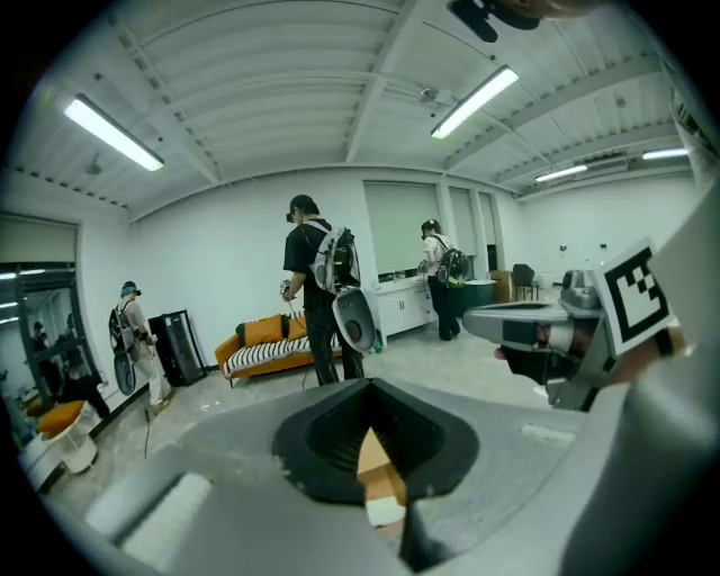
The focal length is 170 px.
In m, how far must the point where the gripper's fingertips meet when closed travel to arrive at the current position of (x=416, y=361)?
1.838

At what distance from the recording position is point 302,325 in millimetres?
2018

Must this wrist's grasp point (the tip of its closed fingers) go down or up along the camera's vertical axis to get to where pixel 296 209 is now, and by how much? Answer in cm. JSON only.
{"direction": "up", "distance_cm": 64.4}

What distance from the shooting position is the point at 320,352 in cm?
115.2

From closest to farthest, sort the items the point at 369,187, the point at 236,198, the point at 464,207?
the point at 236,198 → the point at 369,187 → the point at 464,207

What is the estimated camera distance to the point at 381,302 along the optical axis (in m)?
2.076

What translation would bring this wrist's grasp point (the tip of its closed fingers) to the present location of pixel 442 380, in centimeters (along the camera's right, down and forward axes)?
(69.1, 73.3, 123.3)

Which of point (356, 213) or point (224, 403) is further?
point (356, 213)

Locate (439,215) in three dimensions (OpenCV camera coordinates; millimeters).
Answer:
(1384, -1436, 2831)

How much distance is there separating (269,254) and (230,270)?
59.5 cm

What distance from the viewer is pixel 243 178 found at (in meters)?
1.770

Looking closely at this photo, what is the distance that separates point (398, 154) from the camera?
2.182 m

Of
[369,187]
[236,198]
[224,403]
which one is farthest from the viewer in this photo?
[369,187]

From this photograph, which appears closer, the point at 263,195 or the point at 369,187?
the point at 263,195

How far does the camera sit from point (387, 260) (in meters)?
2.633

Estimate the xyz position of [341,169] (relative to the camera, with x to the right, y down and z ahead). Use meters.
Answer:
(-0.343, -1.863, 2.212)

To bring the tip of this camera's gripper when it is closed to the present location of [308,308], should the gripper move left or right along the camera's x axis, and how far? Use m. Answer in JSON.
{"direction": "left", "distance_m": 0.383}

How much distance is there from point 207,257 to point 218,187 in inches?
40.15

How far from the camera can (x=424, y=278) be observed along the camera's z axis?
2.263 m

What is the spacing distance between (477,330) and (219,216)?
2888mm

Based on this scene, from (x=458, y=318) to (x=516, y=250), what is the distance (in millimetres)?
2774

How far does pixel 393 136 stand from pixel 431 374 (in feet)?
9.412

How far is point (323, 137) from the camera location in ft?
5.432

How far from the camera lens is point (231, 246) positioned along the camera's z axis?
6.266 feet

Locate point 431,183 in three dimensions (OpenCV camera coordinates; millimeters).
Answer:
(1228, -2002, 2682)

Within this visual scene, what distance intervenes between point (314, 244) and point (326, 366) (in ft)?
2.798
